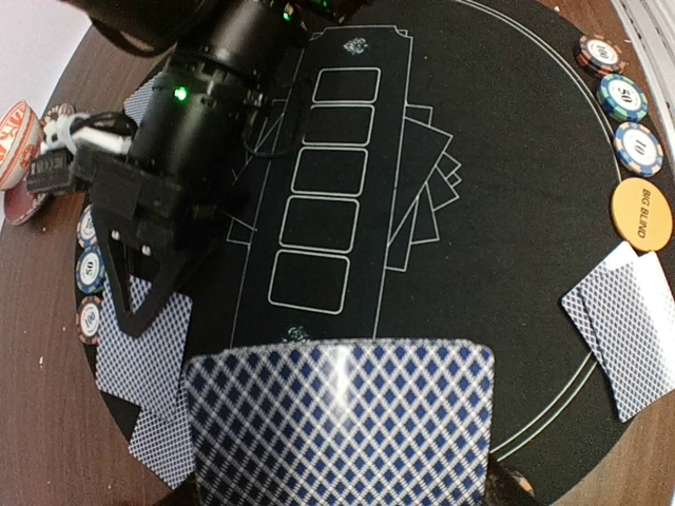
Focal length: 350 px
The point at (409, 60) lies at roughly 0.227m from the camera.
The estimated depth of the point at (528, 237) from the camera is 0.184m.
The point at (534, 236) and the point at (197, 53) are 0.200m apart.
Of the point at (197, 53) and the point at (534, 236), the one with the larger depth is the point at (534, 236).
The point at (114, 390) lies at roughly 0.201m from the camera.
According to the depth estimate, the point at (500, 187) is 0.194m from the camera.
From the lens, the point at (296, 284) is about 0.207m away.
